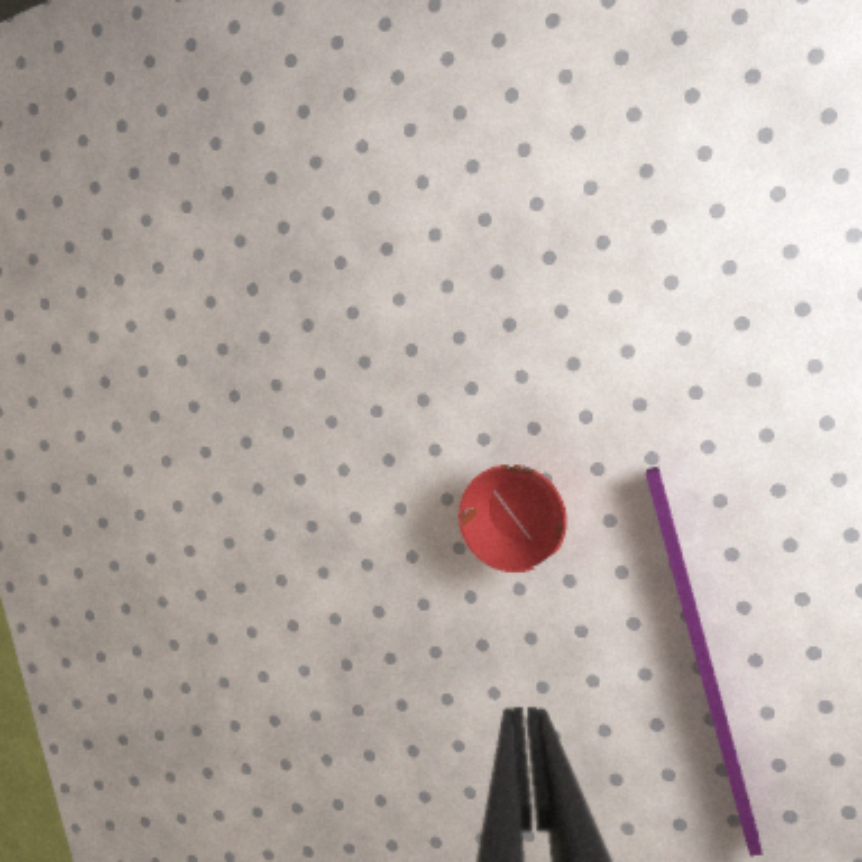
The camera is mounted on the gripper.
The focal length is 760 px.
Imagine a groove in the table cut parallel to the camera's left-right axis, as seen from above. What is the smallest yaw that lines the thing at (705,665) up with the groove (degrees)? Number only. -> 73
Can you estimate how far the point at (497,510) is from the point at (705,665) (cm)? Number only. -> 16.8
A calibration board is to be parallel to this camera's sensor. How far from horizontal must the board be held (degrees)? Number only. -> 18
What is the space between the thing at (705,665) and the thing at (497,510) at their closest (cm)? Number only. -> 5.4
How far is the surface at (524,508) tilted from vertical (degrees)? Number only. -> 90
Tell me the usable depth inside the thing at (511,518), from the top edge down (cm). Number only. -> 3.0
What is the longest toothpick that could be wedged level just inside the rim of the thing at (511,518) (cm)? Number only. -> 6.8
